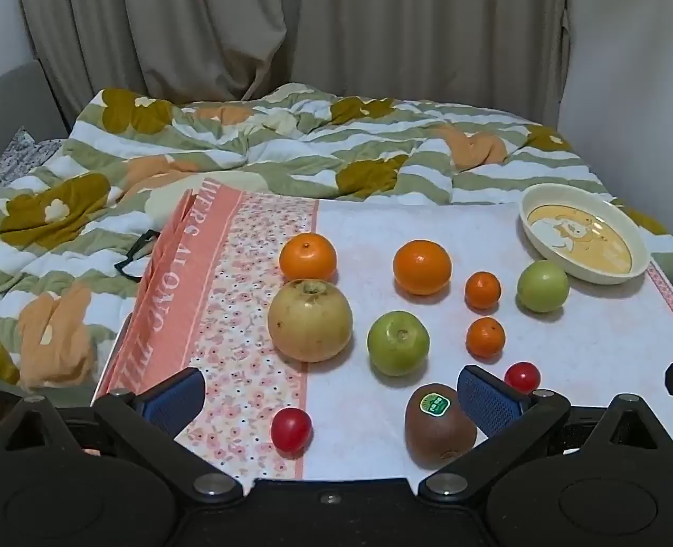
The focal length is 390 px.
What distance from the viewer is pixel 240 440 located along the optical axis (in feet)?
0.94

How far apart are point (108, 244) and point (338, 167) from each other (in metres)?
0.57

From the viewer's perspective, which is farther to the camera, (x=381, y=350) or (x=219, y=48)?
(x=219, y=48)

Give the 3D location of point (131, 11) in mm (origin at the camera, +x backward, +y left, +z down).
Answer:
(-1070, 749, -973)

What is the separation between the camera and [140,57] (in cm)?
119.6

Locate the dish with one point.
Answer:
(537, 235)

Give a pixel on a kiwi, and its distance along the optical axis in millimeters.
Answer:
(440, 426), 252 millimeters

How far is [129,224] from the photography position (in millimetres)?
790

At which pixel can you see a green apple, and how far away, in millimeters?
(398, 343), 302 millimeters

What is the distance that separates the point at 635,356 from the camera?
0.32 m

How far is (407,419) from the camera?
0.891 ft

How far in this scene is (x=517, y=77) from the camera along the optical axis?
4.531 feet

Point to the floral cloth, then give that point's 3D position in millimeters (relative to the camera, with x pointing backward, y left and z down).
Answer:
(246,314), at (-381, 88, 41)

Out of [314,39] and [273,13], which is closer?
[273,13]

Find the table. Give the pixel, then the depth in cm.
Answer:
(568,336), 35.1 cm

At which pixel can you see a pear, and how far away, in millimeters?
(311, 321), 308 millimeters

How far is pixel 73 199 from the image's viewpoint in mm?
841

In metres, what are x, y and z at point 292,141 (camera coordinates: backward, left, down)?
(-0.999, 0.115, -0.350)

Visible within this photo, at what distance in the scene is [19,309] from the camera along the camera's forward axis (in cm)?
63.2

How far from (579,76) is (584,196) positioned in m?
1.03

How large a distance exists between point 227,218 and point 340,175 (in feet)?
1.53

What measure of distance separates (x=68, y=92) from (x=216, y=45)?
0.69m

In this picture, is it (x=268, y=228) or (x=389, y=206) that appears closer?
(x=268, y=228)
